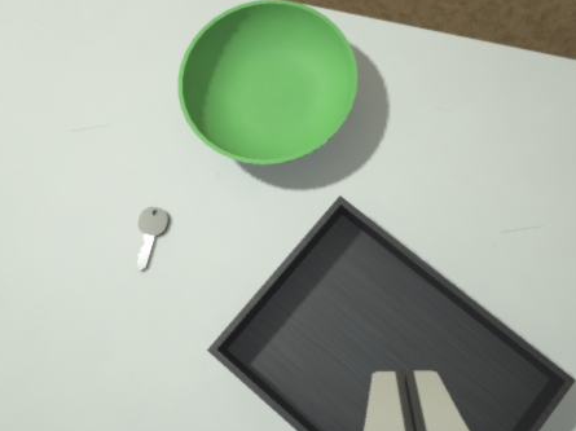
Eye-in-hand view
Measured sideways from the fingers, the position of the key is 14.1 centimeters to the left.
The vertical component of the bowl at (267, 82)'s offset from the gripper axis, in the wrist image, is 3.5 centimeters up.
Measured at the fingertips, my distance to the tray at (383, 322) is 18.5 centimeters.
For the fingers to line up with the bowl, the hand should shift 6.4 centimeters to the left.
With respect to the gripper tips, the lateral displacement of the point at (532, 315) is 10.8 centimeters to the right.
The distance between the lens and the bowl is 33.8 centimeters.
